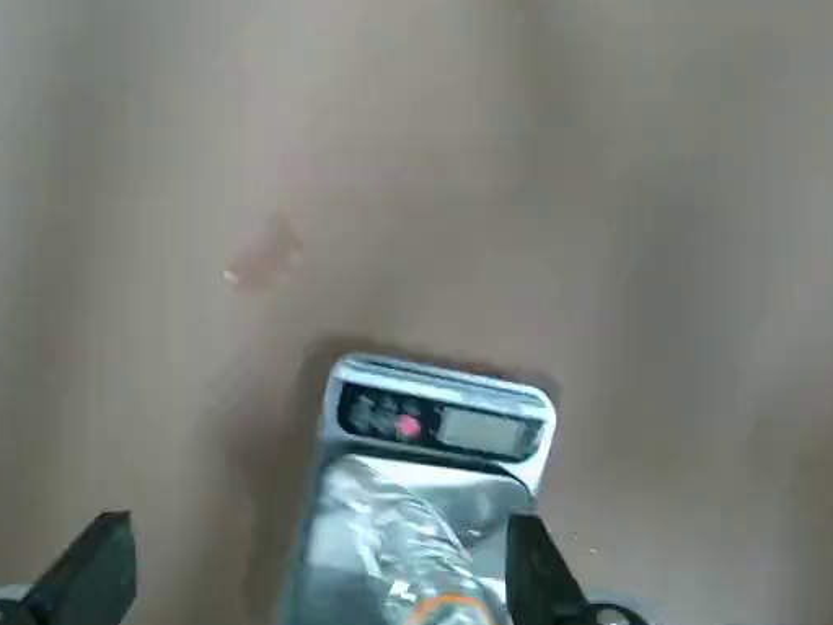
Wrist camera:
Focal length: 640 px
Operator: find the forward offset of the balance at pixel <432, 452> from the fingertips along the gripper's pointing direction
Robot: Approximately 23.8cm
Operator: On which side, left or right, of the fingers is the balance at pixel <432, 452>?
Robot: Right
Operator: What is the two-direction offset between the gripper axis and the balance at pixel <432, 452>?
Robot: Right 5.1cm / down 6.4cm
